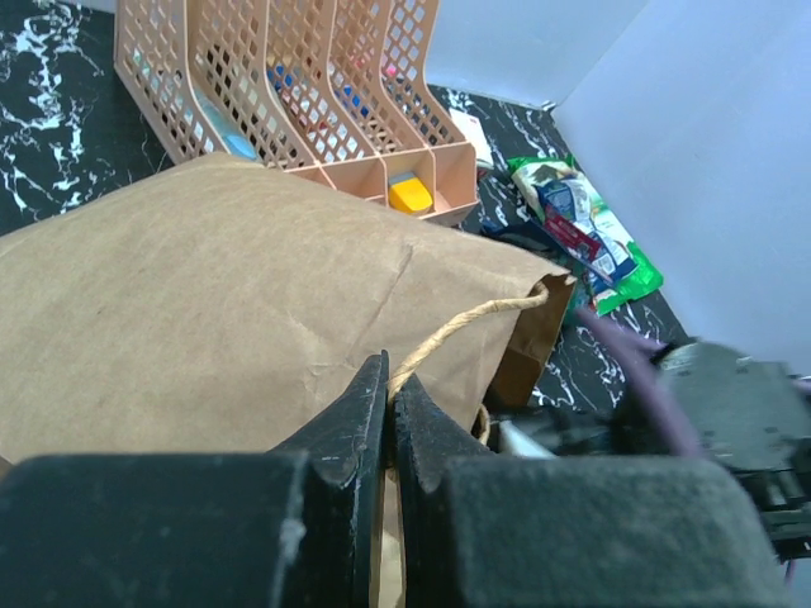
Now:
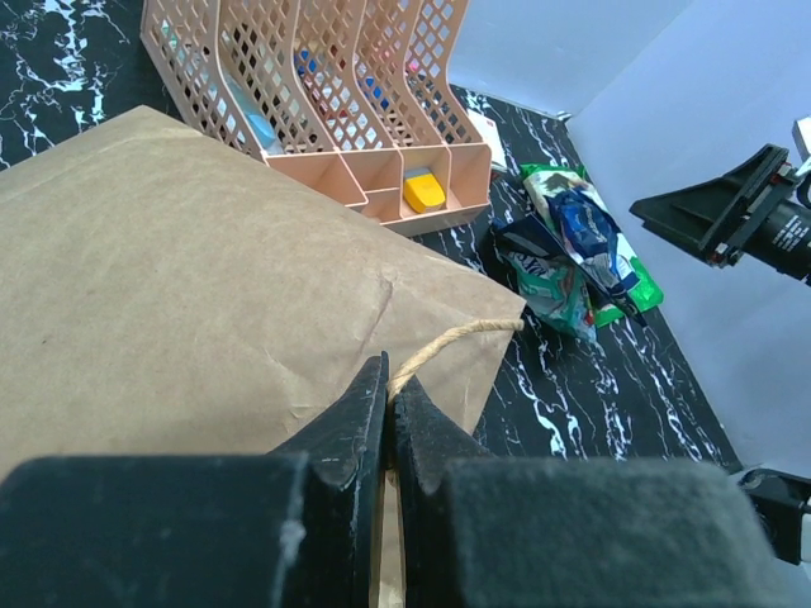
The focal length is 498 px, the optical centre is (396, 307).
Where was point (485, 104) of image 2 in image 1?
[468, 101]
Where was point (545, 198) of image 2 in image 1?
[535, 188]
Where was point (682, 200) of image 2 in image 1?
moved
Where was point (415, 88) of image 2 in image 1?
[394, 92]
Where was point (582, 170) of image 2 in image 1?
[571, 159]
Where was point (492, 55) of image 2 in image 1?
[470, 52]
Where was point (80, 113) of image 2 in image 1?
[59, 149]
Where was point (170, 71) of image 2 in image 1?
[146, 99]
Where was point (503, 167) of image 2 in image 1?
[490, 164]
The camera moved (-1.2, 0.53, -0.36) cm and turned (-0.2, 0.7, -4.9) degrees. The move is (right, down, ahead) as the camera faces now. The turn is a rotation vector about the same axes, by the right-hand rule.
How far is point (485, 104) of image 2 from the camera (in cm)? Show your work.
Same point in image 1: (468, 101)
Lens distortion: small
Without the rotation = (468, 101) rotated by (0.2, -0.7, 4.9) degrees = (479, 106)
Disparity in x = 479 - 485 = -6 px, too small to triangulate
Depth ≈ 88.9 cm
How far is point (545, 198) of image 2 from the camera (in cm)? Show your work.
Same point in image 1: (535, 188)
Lens distortion: small
Without the rotation = (535, 188) rotated by (0.2, -0.7, 4.9) degrees = (538, 199)
Disparity in x = 538 - 545 = -7 px, too small to triangulate
Depth ≈ 76.3 cm
